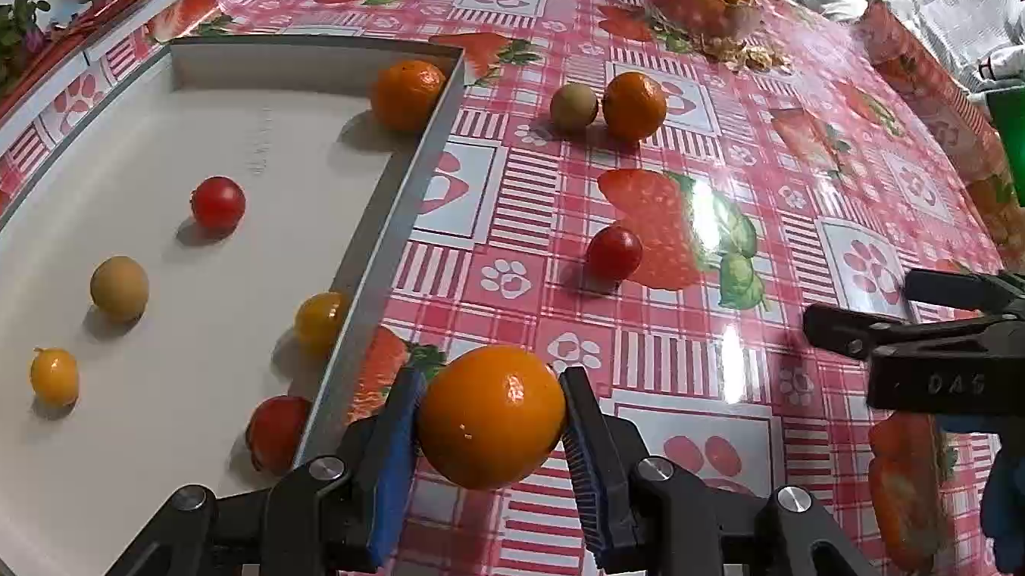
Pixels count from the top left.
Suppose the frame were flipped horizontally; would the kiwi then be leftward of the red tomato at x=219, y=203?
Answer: yes
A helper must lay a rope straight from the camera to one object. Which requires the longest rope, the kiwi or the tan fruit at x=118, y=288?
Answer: the kiwi
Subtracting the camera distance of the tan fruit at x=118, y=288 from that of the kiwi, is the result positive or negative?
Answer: positive
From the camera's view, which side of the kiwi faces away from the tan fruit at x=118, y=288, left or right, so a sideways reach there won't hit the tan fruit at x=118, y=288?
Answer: right
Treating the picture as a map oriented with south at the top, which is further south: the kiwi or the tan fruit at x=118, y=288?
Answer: the kiwi
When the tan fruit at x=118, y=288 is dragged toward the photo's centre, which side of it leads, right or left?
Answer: right
